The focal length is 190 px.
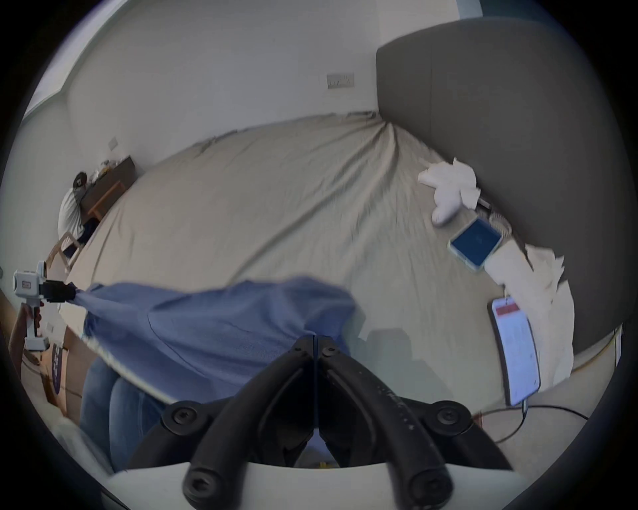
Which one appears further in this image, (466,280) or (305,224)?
(305,224)

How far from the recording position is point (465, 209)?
1.079 feet

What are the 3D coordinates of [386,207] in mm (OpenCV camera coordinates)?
(132, -93, 347)

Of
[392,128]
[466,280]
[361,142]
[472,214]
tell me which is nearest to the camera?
[466,280]

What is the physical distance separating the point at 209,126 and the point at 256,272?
4.799 ft

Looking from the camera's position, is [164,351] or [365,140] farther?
[365,140]

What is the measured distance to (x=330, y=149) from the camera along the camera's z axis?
0.577 meters

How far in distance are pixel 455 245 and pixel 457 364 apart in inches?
7.64

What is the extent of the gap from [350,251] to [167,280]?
355mm

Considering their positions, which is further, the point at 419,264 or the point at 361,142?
the point at 361,142

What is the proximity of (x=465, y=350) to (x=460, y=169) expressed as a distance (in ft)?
1.442

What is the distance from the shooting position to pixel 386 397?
52 mm

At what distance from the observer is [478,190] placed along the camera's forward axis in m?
0.336

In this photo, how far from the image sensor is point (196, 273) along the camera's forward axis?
0.982ft

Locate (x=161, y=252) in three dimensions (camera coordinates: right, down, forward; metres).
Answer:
(-0.380, -0.006, 0.353)

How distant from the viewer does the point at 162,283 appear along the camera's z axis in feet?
0.964

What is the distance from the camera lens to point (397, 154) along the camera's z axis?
0.511 m

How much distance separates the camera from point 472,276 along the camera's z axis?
23.3 cm

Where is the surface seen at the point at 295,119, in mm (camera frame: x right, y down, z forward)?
(-155, -900, 1038)

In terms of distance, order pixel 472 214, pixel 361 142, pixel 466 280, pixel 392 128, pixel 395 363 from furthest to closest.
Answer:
pixel 392 128 > pixel 361 142 > pixel 472 214 > pixel 466 280 > pixel 395 363

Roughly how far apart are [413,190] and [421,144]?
0.384 m

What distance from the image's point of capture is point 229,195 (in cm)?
45.8

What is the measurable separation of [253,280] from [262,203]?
0.208 metres
